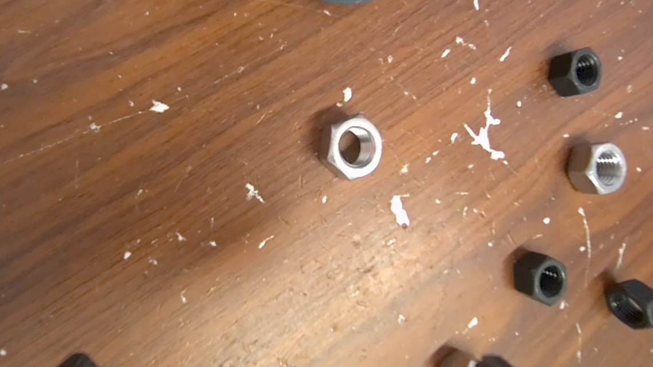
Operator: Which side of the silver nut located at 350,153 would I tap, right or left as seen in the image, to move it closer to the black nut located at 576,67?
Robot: Left.
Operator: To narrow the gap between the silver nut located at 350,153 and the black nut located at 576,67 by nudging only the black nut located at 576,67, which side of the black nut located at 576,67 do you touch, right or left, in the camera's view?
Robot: Right.
